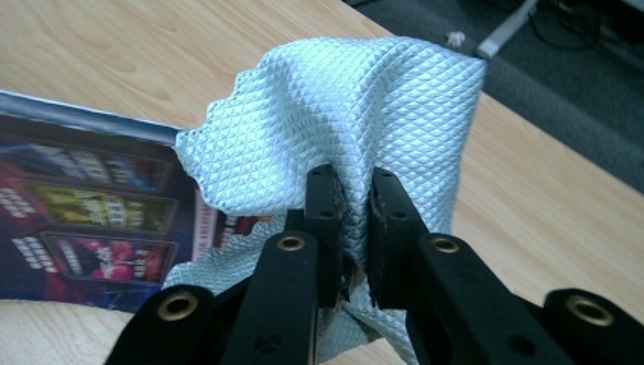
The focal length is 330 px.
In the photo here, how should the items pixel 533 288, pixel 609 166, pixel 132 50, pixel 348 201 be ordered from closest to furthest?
1. pixel 348 201
2. pixel 533 288
3. pixel 132 50
4. pixel 609 166

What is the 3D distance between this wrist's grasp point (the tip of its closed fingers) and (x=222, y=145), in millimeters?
47

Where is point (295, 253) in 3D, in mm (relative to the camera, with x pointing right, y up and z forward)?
(-5, -14, 67)

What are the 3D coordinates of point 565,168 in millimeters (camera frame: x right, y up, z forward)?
(242, 14, 324)

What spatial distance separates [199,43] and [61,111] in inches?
9.71

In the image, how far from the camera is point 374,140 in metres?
0.098

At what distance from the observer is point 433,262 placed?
6.4cm

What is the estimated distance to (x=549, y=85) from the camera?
1327 millimetres

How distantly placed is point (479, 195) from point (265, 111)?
0.250 meters

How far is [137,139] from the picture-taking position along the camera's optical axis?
123 mm

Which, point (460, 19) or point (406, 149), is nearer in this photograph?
point (406, 149)

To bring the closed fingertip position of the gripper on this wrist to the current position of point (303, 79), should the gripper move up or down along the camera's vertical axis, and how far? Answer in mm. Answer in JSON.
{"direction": "up", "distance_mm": 37}

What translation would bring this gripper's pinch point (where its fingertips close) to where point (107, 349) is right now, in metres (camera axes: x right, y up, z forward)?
(-0.147, -0.101, 0.099)

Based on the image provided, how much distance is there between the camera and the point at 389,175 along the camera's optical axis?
0.097m

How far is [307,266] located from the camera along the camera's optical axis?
0.206 feet

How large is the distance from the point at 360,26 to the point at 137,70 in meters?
0.243

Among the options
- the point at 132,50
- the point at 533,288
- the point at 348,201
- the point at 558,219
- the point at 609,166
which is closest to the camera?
the point at 348,201

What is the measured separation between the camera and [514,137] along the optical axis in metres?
0.333

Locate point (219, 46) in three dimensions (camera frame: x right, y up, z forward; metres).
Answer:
(-0.106, 0.141, 0.342)

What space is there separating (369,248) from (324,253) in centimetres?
1.8

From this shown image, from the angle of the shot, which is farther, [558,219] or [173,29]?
[173,29]

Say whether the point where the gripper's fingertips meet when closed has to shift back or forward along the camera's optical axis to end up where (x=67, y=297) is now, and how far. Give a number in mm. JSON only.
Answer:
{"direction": "forward", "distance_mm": 104}

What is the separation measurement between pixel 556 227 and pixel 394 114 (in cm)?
27.4

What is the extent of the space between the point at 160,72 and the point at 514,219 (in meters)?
0.356

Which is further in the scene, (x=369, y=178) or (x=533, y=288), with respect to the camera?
(x=533, y=288)

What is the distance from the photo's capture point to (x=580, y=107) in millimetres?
1297

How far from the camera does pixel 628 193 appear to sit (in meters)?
0.318
